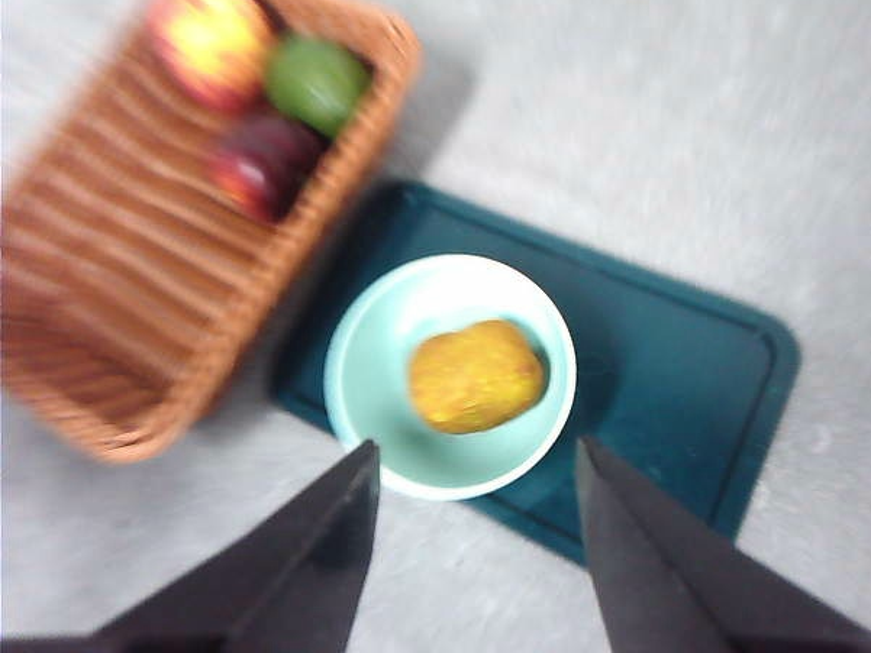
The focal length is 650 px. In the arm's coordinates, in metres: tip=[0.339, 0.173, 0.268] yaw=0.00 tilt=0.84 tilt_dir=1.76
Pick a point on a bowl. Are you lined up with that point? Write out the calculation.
Bowl: at (374, 407)
Where the gripper would land if lowered straight down: (569, 562)
Gap right in the image: about -0.095 m
Gap up in the image: about 0.073 m
Image right, in the arm's axes = (cos(yaw), sin(yaw)) = (cos(0.00), sin(0.00)) = (1.000, 0.000)
Image up, in the arm's axes = (-sin(yaw), cos(yaw)) = (0.000, 1.000)
Move = gap right * image right + gap up * image up = -0.095 * (1.000, 0.000) + 0.073 * (0.000, 1.000) = (-0.095, 0.073) m
Target = tip + move = (0.339, 0.173) + (-0.095, 0.073) = (0.244, 0.246) m
Length of the move = sqrt((-0.095)^2 + 0.073^2) = 0.120 m
Lined up (within 0.02 m)? 0.120 >= 0.02, so no
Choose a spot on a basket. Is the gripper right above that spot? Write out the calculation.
Basket: at (132, 322)
Where the gripper would land if lowered straight down: (569, 562)
Gap right in the image: about -0.260 m
Gap up in the image: about 0.140 m
Image right, in the arm's axes = (cos(yaw), sin(yaw)) = (cos(0.00), sin(0.00)) = (1.000, 0.000)
Image up, in the arm's axes = (-sin(yaw), cos(yaw)) = (0.000, 1.000)
Move = gap right * image right + gap up * image up = -0.260 * (1.000, 0.000) + 0.140 * (0.000, 1.000) = (-0.260, 0.140) m
Target = tip + move = (0.339, 0.173) + (-0.260, 0.140) = (0.079, 0.313) m
Length of the move = sqrt((-0.260)^2 + 0.140^2) = 0.295 m
Lined up (within 0.02 m)? 0.295 >= 0.02, so no
